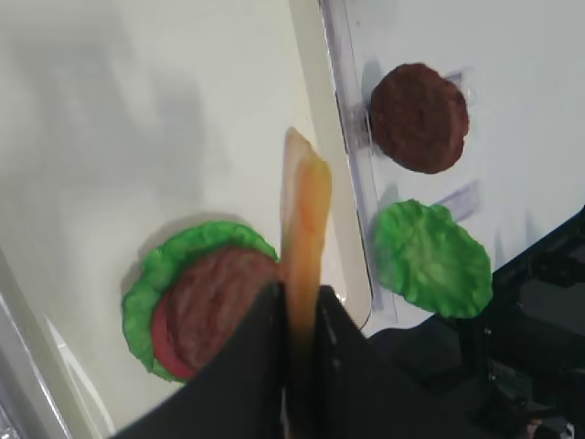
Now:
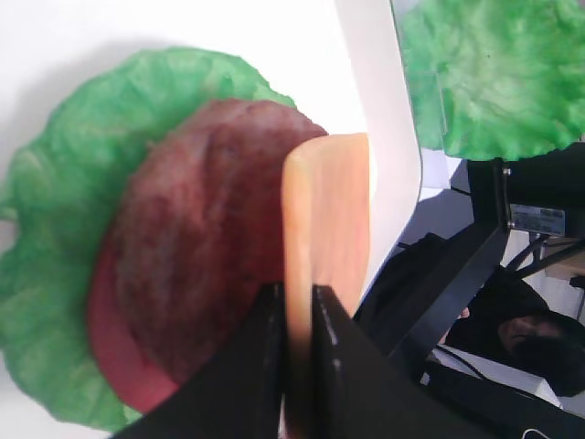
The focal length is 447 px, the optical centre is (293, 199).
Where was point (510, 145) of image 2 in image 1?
[443, 306]
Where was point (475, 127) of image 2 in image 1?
[423, 288]
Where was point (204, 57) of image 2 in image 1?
[237, 227]
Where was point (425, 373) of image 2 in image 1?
out of view
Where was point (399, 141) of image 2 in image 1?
[360, 283]
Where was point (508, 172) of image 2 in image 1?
[488, 332]
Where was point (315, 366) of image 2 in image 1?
on the gripper
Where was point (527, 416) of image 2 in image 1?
out of view
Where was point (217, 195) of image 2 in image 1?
[220, 284]
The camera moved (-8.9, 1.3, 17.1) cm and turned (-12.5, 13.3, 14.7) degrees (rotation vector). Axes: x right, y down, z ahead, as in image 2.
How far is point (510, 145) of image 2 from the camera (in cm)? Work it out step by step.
Same point in image 1: (443, 306)
Lens distortion: small
Without the rotation = (443, 306) rotated by (12.5, -13.3, -14.7) degrees = (341, 179)
Disparity in x = 341 - 510 = -169 px
Pixels from centre = 341 - 293 = 48 px
Depth = (focal length * move right - pixels from centre * move ahead) / disparity = (447 * (-8.9) - 48 * 17.1) / (-169) = (-3978.3 - 820.8) / (-169) = -4799.1 / (-169) = 28.4 cm
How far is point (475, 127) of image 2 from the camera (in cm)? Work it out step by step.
Same point in image 1: (423, 288)
Lens distortion: small
Without the rotation = (423, 288) rotated by (12.5, -13.3, -14.7) degrees = (321, 167)
Disparity in x = 321 - 475 = -154 px
Pixels from centre = 321 - 293 = 28 px
Depth = (focal length * move right - pixels from centre * move ahead) / disparity = (447 * (-8.9) - 28 * 17.1) / (-154) = (-3978.3 - 478.8) / (-154) = -4457.1 / (-154) = 28.9 cm
